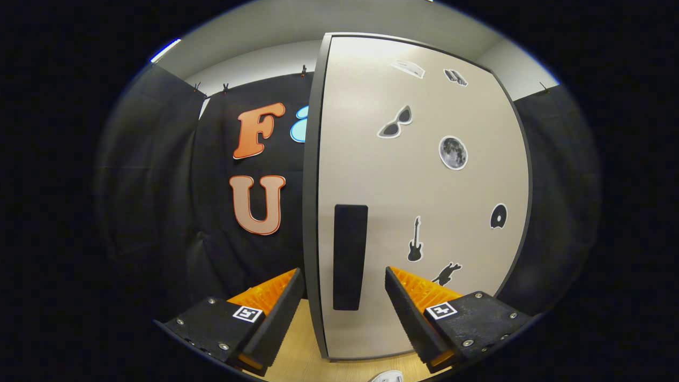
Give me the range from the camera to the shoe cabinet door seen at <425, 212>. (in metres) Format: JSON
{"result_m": 0.188}
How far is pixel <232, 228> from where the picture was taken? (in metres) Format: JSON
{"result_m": 0.693}
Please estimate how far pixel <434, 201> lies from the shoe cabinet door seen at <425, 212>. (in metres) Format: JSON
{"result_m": 0.019}
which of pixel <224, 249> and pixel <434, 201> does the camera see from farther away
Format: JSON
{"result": "pixel <224, 249>"}
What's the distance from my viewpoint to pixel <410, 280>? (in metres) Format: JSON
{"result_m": 0.109}
